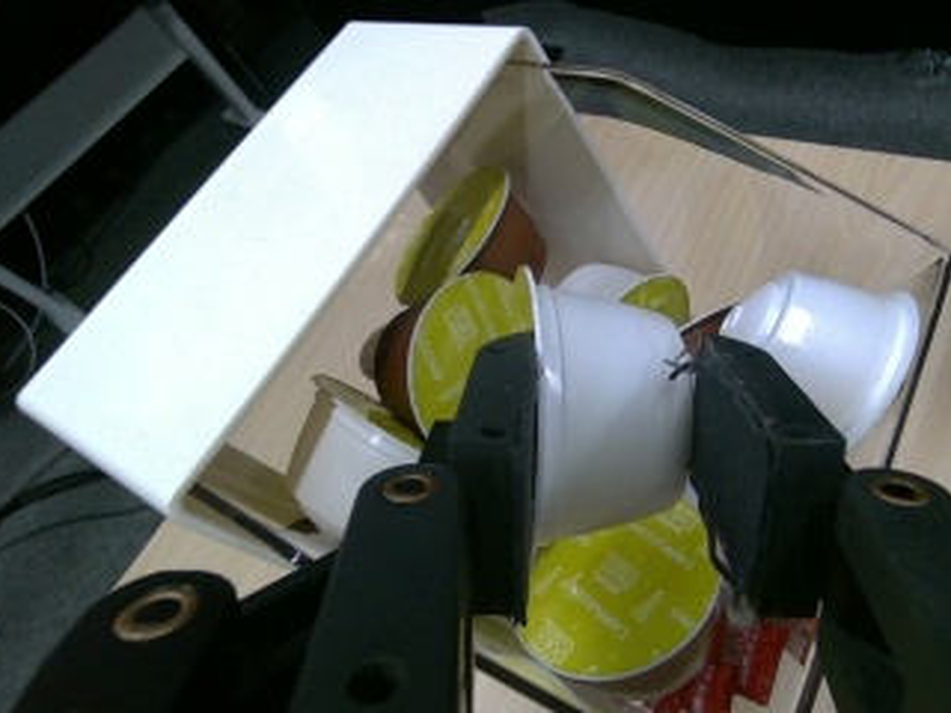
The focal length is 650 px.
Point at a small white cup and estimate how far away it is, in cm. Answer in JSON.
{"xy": [839, 334], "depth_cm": 14.8}
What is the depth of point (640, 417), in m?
0.102
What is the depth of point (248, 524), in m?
0.123
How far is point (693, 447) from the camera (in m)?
0.111
